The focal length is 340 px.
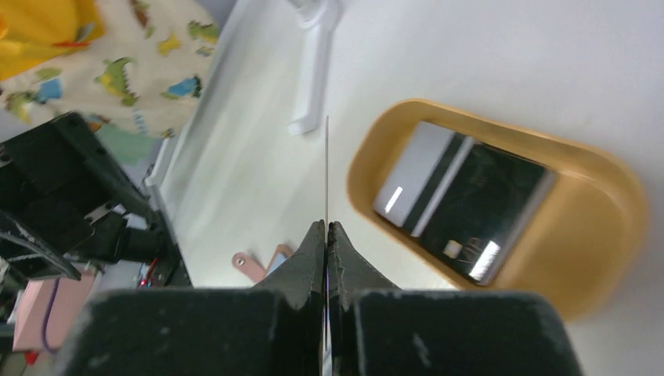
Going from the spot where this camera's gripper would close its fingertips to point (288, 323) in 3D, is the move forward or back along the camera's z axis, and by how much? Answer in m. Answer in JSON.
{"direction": "back", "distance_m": 0.108}

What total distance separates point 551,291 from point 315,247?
16.4cm

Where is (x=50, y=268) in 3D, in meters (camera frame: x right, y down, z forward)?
(-0.221, 0.062, 0.265)

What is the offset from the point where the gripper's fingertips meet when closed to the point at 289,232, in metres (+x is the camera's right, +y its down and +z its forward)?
(-0.046, 0.033, 0.242)

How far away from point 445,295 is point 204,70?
2.369 ft

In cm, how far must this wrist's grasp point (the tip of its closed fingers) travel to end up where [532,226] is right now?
14.3

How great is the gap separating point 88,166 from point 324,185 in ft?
0.72

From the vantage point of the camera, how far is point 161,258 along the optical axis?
0.61m

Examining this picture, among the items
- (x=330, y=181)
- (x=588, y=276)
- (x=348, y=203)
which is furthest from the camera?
(x=330, y=181)

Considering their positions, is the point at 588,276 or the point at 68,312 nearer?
the point at 588,276

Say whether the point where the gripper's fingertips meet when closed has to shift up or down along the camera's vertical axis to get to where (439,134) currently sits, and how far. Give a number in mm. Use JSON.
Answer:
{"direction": "up", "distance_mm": 60}

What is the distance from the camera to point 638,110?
0.649 feet

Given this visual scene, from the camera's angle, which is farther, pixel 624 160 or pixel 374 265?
pixel 374 265

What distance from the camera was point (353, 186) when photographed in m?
0.29

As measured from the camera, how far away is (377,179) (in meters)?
0.30

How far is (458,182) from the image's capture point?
0.25m

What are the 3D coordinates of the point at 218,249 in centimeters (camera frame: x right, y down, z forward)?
(-16.2, 8.8, 49.3)

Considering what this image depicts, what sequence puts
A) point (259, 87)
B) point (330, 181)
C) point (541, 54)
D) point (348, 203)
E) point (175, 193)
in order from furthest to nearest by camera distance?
point (175, 193), point (259, 87), point (330, 181), point (348, 203), point (541, 54)

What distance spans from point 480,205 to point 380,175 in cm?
9.2

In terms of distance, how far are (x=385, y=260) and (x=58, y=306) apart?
40.60 inches

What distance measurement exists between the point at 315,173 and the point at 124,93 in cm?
42.2

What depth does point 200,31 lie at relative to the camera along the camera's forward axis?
643 mm

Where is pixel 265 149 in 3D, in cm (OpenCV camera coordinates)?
(-9.2, -5.7, 48.4)

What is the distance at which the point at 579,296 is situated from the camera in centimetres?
18.5

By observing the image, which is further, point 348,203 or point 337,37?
point 337,37

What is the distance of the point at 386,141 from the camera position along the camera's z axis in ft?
0.96

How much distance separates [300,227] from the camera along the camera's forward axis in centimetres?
37.9
